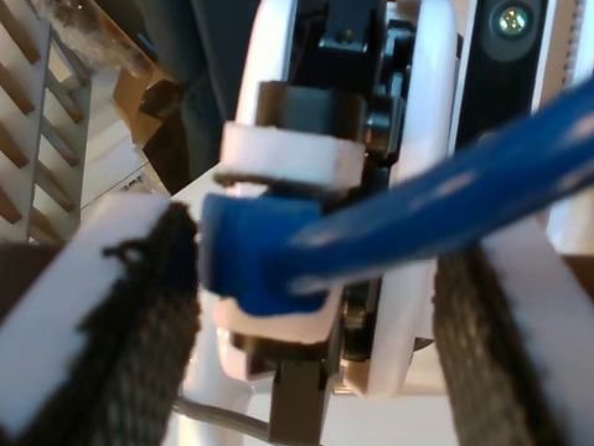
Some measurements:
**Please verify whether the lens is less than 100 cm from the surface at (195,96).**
No.

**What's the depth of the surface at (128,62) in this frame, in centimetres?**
~357.0 cm.

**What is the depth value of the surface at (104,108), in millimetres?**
~4796 mm.

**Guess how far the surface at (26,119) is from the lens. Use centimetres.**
~434.6 cm.

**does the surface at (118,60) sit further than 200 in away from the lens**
No.

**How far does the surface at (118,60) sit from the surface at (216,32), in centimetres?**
~158.0 cm.

